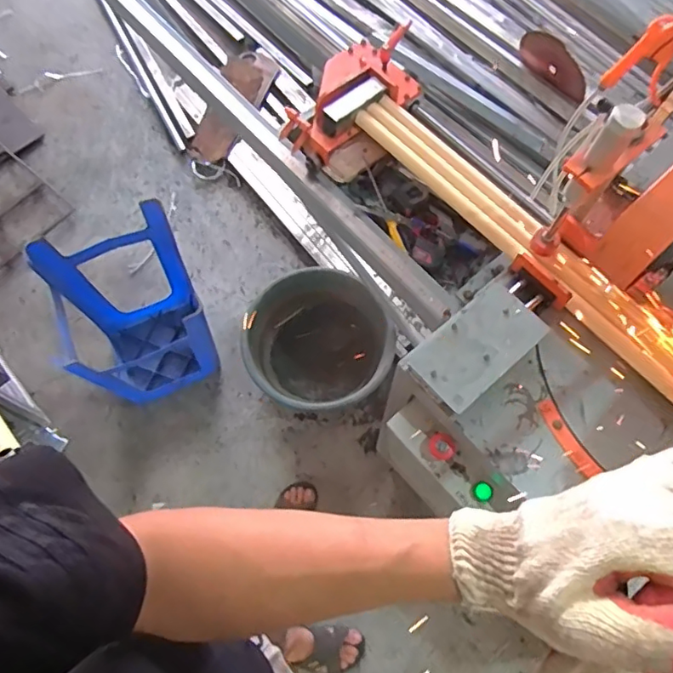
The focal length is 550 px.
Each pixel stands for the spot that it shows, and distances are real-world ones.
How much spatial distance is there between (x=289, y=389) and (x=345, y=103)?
839mm

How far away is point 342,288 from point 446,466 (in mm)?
778

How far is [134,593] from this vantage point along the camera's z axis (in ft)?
1.074

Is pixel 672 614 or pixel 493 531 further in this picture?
pixel 493 531

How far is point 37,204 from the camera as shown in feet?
6.181

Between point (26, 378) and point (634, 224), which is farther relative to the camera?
point (26, 378)

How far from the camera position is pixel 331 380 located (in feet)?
5.195

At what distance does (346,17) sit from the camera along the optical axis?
2.199 metres

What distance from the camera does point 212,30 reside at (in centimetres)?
213.7

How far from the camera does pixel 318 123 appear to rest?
3.427 ft

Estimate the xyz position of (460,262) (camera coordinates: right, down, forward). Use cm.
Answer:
(23.4, -14.0, 103.7)

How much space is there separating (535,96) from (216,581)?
1.932 metres

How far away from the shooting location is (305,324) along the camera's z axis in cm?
159.4

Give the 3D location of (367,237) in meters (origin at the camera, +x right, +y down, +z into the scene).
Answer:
(0.057, -0.183, 1.020)

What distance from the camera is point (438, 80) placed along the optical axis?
1.929 meters

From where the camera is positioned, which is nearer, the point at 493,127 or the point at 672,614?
the point at 672,614

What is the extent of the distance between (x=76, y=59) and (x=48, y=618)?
266.2 cm

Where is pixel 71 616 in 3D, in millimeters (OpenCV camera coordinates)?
(-126, 133, 267)

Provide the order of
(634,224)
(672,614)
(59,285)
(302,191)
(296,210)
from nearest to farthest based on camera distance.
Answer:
1. (672,614)
2. (634,224)
3. (302,191)
4. (59,285)
5. (296,210)

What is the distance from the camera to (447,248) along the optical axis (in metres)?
1.046

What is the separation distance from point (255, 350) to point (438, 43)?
131.9 cm

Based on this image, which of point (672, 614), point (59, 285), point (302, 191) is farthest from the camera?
point (59, 285)

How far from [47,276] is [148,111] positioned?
3.135 ft
